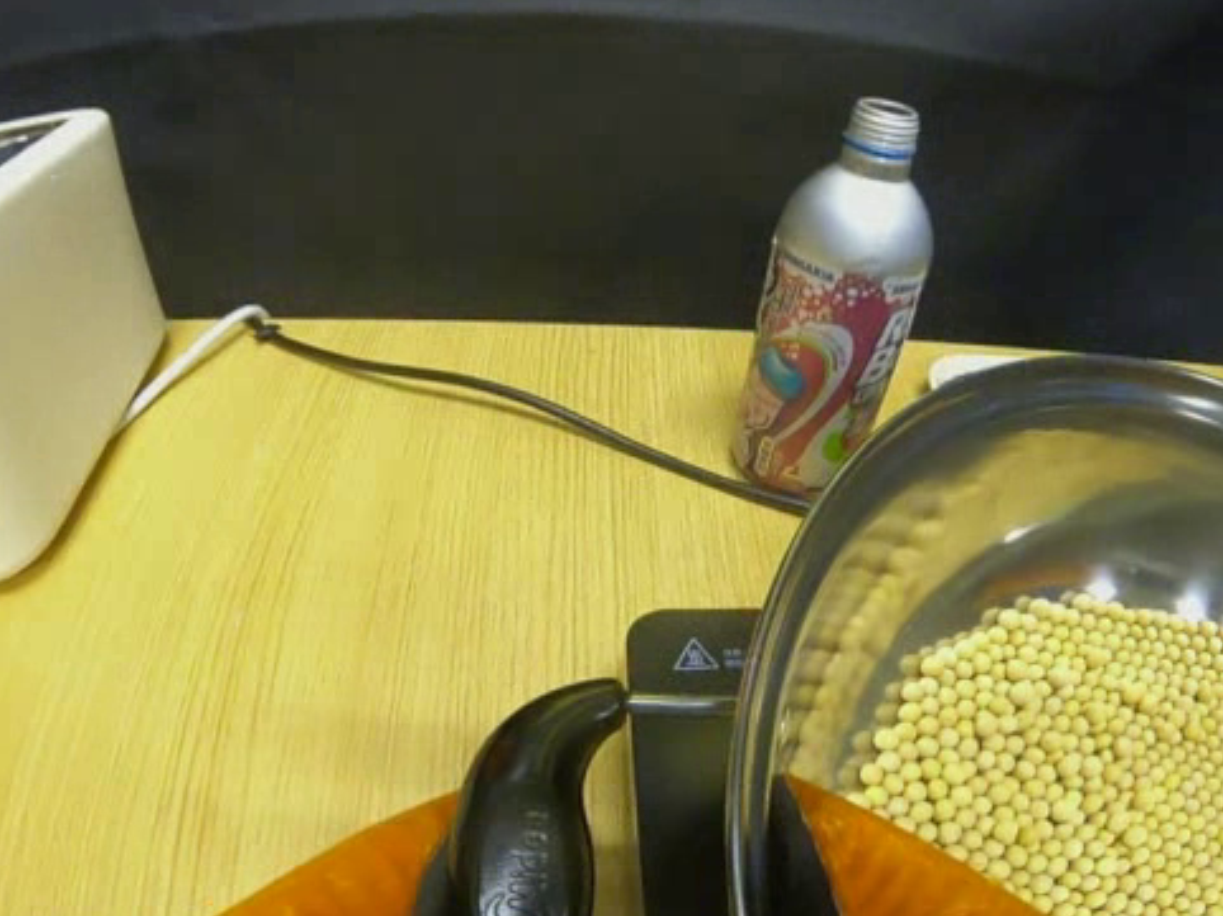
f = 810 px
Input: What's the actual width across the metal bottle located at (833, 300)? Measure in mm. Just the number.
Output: 57
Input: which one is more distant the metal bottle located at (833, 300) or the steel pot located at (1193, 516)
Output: metal bottle
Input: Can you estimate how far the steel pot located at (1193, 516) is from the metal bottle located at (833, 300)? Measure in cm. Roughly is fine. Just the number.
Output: 15
